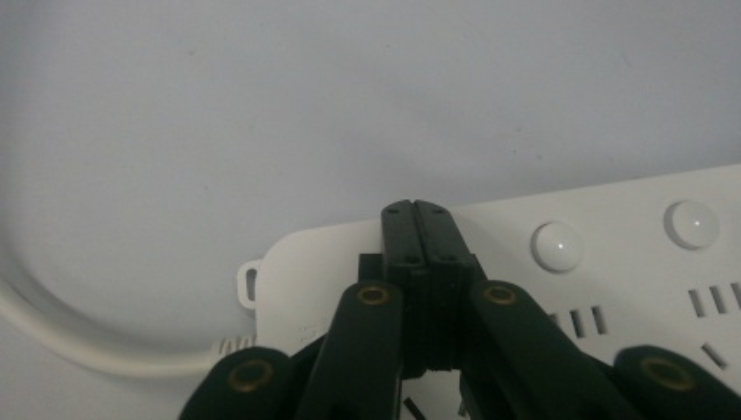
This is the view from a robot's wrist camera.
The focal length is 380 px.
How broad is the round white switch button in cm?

About 1.5 centimeters across.

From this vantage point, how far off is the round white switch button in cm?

About 11.7 centimeters.

